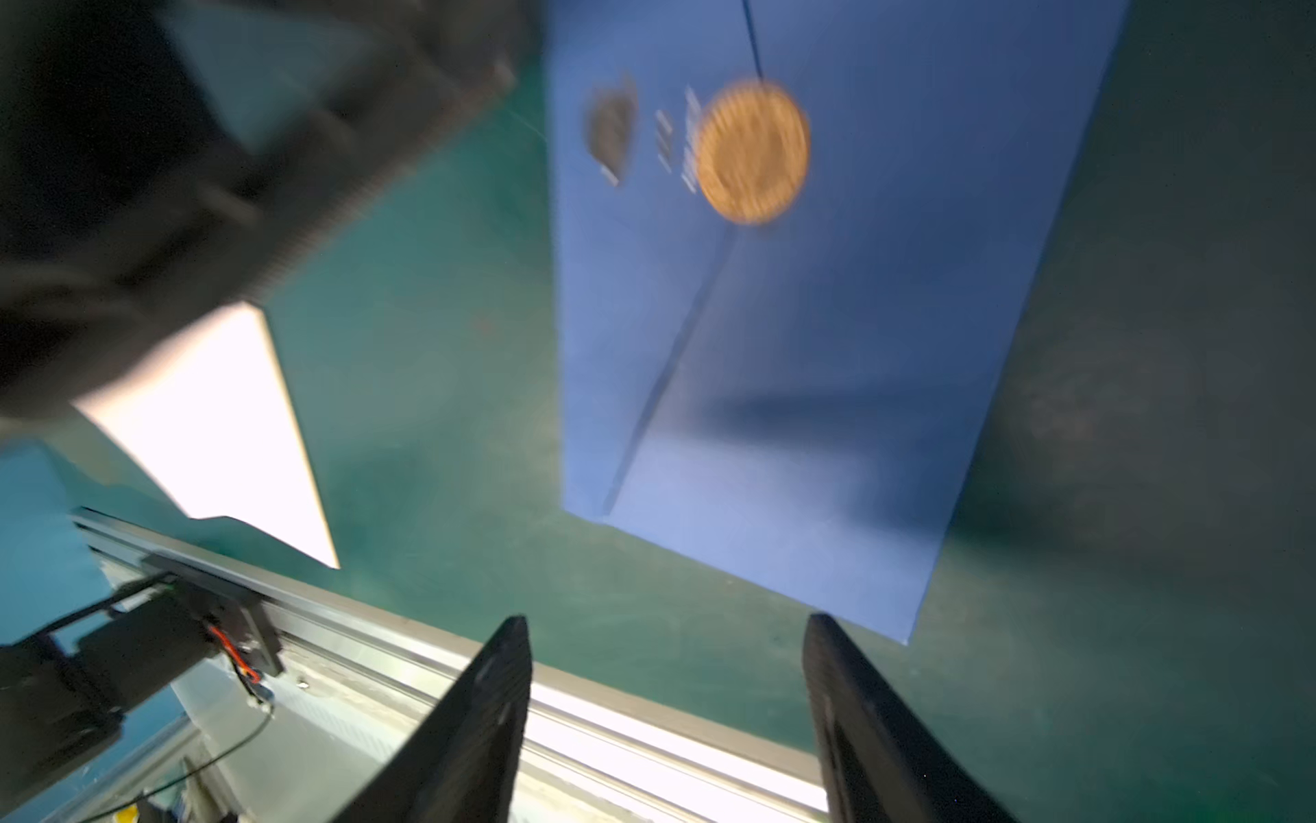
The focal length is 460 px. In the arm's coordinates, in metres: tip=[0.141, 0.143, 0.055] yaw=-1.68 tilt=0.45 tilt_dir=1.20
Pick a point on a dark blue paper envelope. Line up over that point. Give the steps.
Dark blue paper envelope: at (783, 464)
Spot straight below the gripper: (732, 513)
Offset right in the image ≈ 0.014 m
Offset up in the image ≈ 0.019 m
Image right, in the arm's axes = (cos(yaw), sin(yaw)) = (cos(-1.68), sin(-1.68)) = (-0.109, -0.994)
Image up, in the arm's axes = (-sin(yaw), cos(yaw)) = (0.994, -0.109)
Move = offset right × image right + offset up × image up = 0.014 × (-0.109, -0.994) + 0.019 × (0.994, -0.109) = (0.017, -0.016) m
Target = tip + move = (0.141, 0.143) + (0.017, -0.016) = (0.158, 0.127) m
Length of the move = √(0.017² + (-0.016)²) = 0.023 m
Lined up before moving (within 0.02 m)? 0.023 ≥ 0.02, so no
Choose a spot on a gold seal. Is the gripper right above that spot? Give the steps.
Gold seal: at (751, 141)
Spot straight below the gripper: (732, 513)
Offset right in the image ≈ 0.000 m
Offset up in the image ≈ 0.093 m
Image right, in the arm's axes = (cos(yaw), sin(yaw)) = (cos(-1.68), sin(-1.68)) = (-0.109, -0.994)
Image up, in the arm's axes = (-sin(yaw), cos(yaw)) = (0.994, -0.109)
Move = offset right × image right + offset up × image up = 0.000 × (-0.109, -0.994) + 0.093 × (0.994, -0.109) = (0.092, -0.010) m
Target = tip + move = (0.141, 0.143) + (0.092, -0.010) = (0.233, 0.133) m
Length of the move = √(0.092² + (-0.010)²) = 0.093 m
Lined up (within 0.02 m)? 0.093 ≥ 0.02, so no
